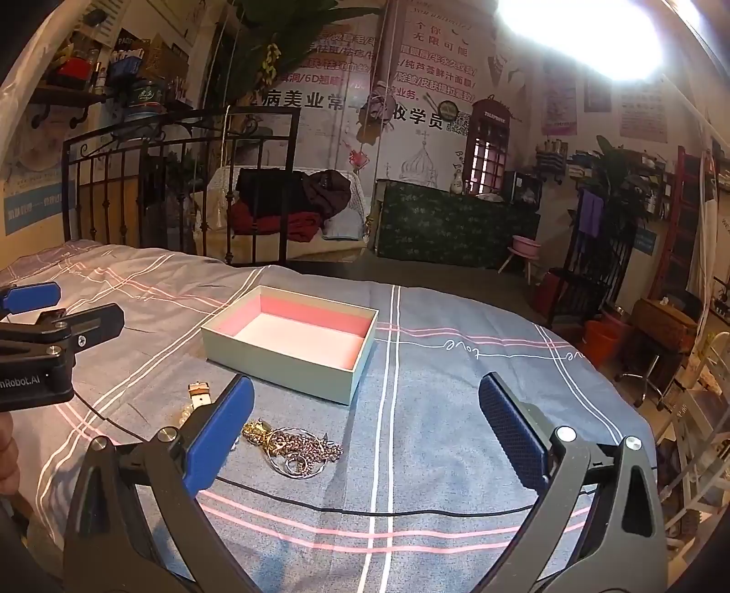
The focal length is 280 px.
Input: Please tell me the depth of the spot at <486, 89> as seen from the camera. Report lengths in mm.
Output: 2470 mm
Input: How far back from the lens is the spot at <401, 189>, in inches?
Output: 96.8 in
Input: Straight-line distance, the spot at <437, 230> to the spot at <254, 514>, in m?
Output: 2.740 m
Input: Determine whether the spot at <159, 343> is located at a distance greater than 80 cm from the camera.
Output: Nope
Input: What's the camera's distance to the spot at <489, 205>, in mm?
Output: 2655 mm
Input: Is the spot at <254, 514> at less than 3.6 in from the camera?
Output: Nope
